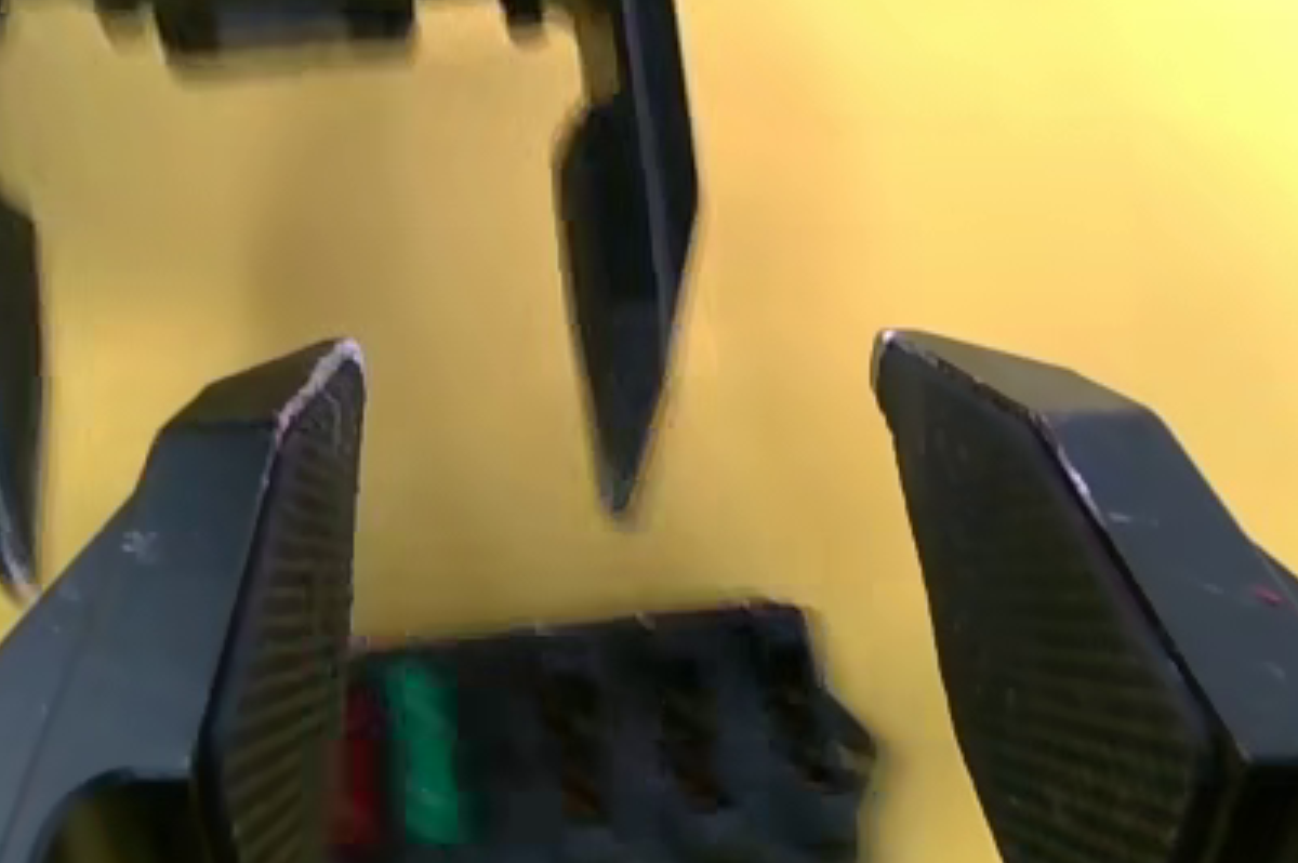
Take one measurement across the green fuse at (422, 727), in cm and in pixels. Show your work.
Actual size: about 2.4 cm
Edges: (414, 664), (438, 845)
Apparent size = sqrt((438 - 414)^2 + (845 - 664)^2) = 183 px
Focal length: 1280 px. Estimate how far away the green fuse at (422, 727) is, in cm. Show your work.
Depth = focal length * actual size / apparent size = 1280 * 2.4 / 183 = 16.8 cm
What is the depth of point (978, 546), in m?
0.08
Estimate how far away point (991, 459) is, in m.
0.08
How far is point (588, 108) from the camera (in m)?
0.17
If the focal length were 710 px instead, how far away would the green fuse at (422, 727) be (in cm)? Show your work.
Depth = focal length * actual size / apparent size = 710 * 2.4 / 183 = 9.3 cm
